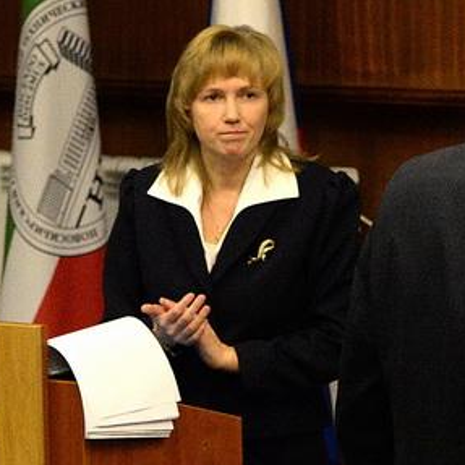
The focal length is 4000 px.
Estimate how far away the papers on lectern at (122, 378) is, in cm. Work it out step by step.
Endpoints: (106, 321), (151, 438)
Actual size: about 23.0 cm
Size in pixels = sqrt((151 - 106)^2 + (438 - 321)^2) = 125 px
Distance = focal length * actual size / size in pixels = 4000 * 23.0 / 125 = 736.0 cm
